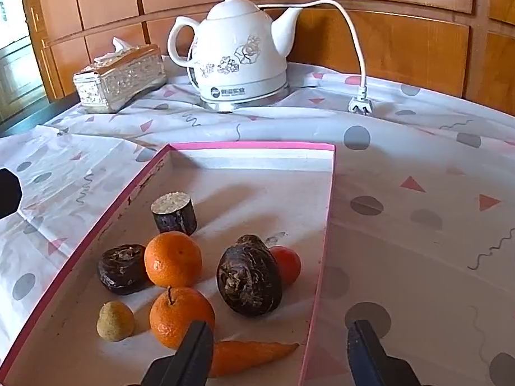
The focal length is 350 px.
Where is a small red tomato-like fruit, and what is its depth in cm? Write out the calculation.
Pixel: (288, 260)
Edge pixels: (281, 246), (295, 281)
Apparent size = sqrt((295 - 281)**2 + (281 - 246)**2) = 38 px
Physical size ~ 2.4 cm
Depth = focal length * physical size / apparent size = 350 * 2.4 / 38 = 22.1 cm
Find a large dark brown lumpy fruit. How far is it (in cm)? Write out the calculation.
Pixel: (247, 275)
Edge pixels: (228, 248), (270, 311)
Apparent size = sqrt((270 - 228)**2 + (311 - 248)**2) = 76 px
Physical size ~ 4.6 cm
Depth = focal length * physical size / apparent size = 350 * 4.6 / 76 = 21.2 cm
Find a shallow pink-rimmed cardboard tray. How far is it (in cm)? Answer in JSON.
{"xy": [269, 190], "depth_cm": 31.9}
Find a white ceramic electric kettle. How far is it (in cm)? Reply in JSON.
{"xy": [238, 53], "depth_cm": 43.8}
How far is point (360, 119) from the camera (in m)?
0.374
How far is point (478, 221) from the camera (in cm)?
27.8
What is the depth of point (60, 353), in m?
0.198
